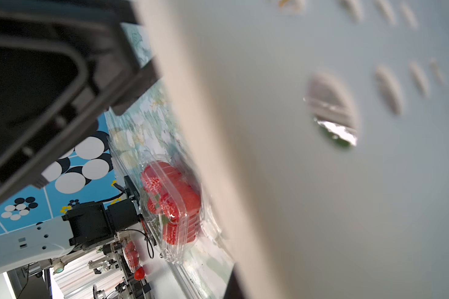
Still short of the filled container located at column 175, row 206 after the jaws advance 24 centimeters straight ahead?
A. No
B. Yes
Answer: A.
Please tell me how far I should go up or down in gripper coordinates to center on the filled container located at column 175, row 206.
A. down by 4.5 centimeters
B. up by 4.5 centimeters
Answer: A.
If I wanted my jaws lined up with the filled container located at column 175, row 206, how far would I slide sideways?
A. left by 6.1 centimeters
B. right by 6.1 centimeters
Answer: A.
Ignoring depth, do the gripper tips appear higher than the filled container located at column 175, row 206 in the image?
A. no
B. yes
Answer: A.
